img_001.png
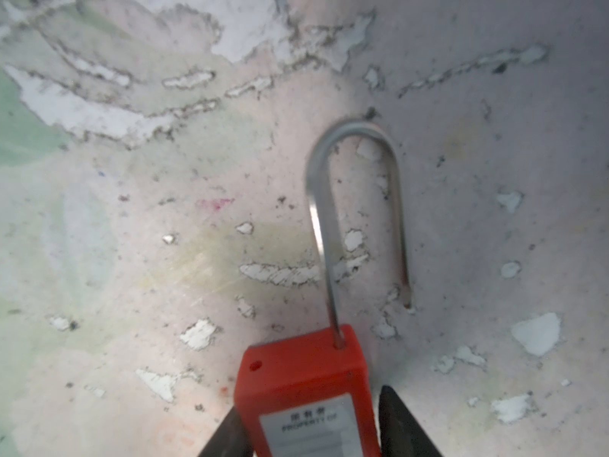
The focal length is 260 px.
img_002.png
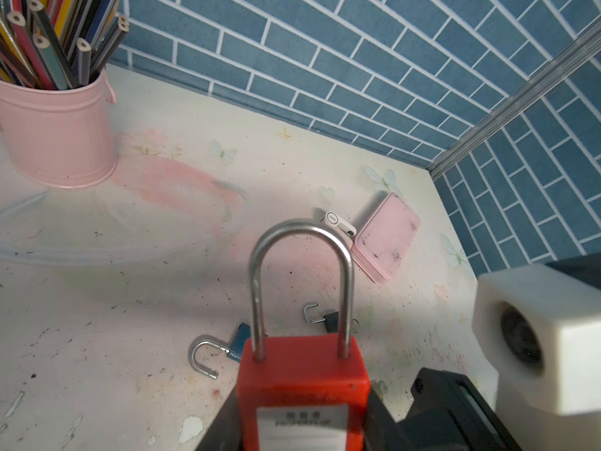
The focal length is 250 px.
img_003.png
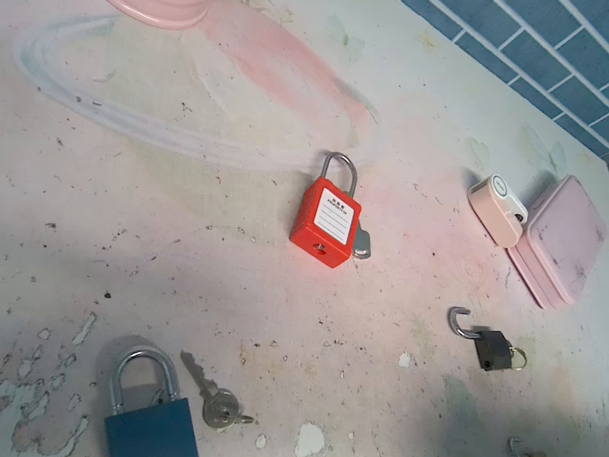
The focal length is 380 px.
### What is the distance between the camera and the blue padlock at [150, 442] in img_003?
~0.155 m

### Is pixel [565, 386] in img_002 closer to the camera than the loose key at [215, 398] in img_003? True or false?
True

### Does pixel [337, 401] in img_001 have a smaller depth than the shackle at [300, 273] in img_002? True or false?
True

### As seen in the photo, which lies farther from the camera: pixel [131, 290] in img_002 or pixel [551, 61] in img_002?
Pixel [551, 61] in img_002

